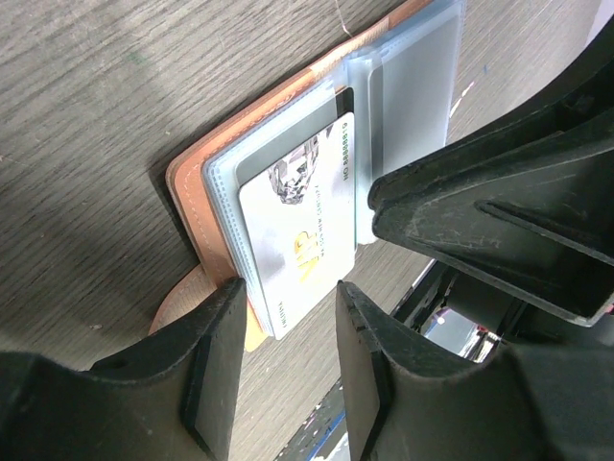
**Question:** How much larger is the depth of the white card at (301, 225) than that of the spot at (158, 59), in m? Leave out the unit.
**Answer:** 0.058

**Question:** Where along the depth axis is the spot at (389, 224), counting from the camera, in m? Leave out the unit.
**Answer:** 0.147

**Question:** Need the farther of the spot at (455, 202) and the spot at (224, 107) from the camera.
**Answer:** spot at (455, 202)

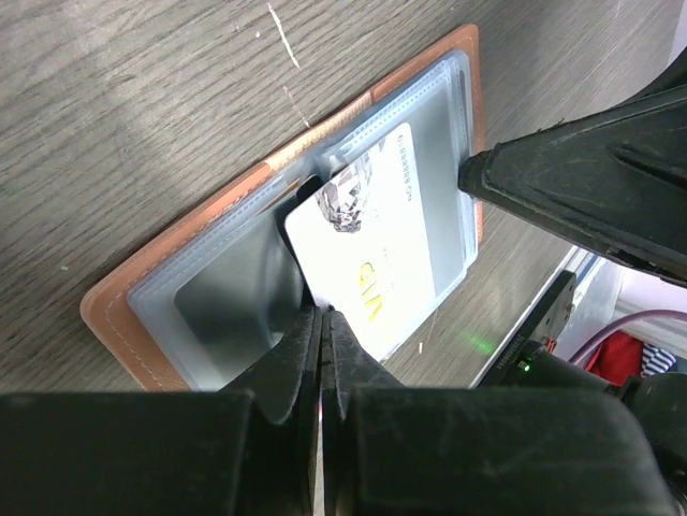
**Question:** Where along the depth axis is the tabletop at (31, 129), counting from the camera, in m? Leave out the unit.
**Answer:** 0.082

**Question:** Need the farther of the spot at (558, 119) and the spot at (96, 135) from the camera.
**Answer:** spot at (558, 119)

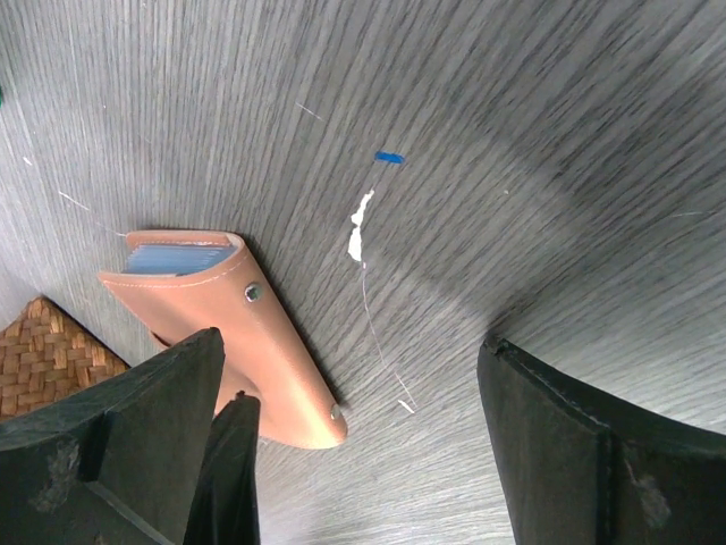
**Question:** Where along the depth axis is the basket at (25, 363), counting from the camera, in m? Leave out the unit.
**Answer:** 0.312

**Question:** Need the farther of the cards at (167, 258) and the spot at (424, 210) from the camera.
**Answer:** cards at (167, 258)

